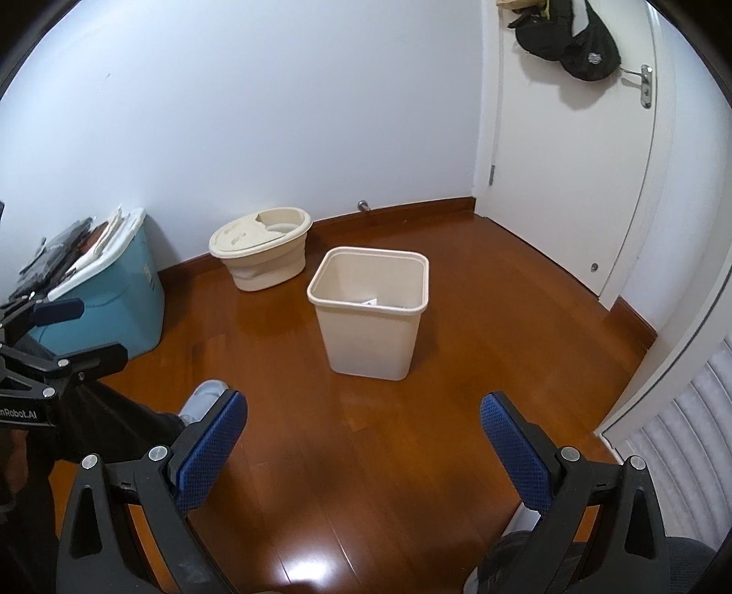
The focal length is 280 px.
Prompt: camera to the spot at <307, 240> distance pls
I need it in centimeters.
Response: 124.0 centimeters

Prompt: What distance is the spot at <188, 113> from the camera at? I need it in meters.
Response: 0.676 meters

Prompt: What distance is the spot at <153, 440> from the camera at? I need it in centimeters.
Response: 36.2 centimeters

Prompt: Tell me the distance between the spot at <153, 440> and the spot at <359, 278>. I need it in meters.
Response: 0.608 meters

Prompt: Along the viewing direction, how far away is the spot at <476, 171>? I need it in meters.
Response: 1.370 meters

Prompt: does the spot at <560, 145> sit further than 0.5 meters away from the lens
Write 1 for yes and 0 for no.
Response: 1

